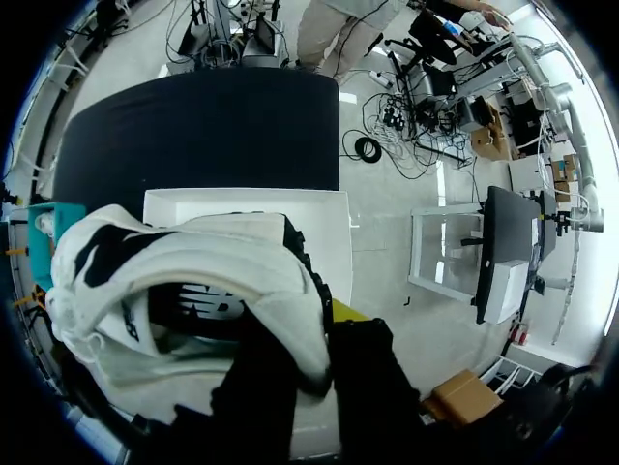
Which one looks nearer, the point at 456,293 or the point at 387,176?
the point at 456,293

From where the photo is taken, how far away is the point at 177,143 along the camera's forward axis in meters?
0.40

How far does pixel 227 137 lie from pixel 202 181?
125 millimetres

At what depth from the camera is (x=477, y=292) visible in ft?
2.56

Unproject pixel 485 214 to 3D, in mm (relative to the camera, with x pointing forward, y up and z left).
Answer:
(758, 67, -860)

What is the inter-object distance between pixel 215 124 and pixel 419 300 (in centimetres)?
179.7

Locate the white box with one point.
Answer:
(330, 223)

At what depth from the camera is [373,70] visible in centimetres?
135.2

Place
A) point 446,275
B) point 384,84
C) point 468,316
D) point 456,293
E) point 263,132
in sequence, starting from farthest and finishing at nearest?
point 468,316
point 446,275
point 384,84
point 456,293
point 263,132

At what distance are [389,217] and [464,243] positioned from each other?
0.58 metres

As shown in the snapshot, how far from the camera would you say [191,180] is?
41.7 cm

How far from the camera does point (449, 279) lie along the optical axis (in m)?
1.53

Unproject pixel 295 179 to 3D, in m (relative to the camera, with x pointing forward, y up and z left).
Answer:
(0.473, 0.114, 0.044)

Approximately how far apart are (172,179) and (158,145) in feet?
0.39

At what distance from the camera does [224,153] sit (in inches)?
17.08

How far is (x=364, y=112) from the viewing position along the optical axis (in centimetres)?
133.7

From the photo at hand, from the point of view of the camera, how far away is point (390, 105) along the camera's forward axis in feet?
4.49

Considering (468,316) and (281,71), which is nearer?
(281,71)
